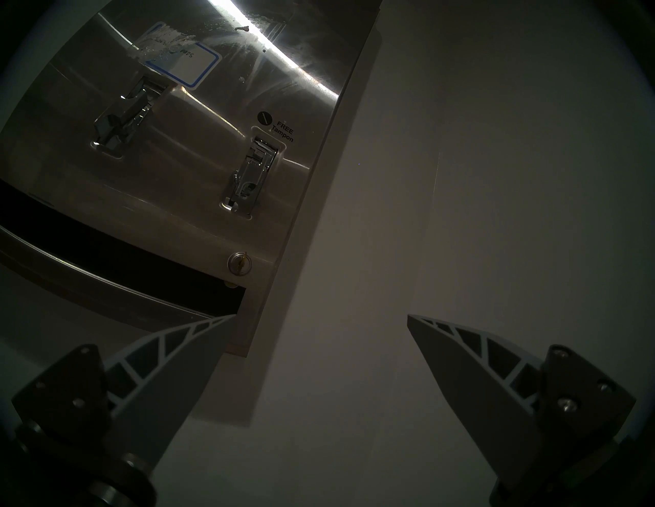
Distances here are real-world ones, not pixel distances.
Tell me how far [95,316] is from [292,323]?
0.694 feet

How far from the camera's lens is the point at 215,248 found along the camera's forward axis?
0.222 metres

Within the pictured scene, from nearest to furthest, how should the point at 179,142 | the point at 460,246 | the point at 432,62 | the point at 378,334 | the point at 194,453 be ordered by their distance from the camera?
1. the point at 179,142
2. the point at 194,453
3. the point at 378,334
4. the point at 460,246
5. the point at 432,62

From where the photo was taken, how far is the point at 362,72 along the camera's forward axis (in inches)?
16.20

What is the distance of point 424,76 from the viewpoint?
51.6 cm

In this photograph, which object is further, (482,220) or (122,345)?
(482,220)

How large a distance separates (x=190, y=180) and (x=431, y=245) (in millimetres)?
401

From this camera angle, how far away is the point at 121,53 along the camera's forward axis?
0.180m

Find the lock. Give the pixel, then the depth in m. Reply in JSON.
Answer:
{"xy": [240, 263], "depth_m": 0.232}

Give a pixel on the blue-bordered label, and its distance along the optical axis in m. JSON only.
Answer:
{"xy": [184, 63], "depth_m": 0.213}

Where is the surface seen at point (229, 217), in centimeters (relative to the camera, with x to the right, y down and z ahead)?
(-8.8, -3.2, 23.1)

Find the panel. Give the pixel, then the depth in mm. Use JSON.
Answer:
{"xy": [198, 212], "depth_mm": 217}

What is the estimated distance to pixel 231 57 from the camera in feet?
0.778

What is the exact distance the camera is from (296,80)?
276 mm

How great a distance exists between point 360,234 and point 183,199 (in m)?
0.247

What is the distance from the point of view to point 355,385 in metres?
0.352

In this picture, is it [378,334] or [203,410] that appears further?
[378,334]

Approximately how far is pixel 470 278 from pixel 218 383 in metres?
0.384

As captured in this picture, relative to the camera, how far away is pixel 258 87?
25.1 cm
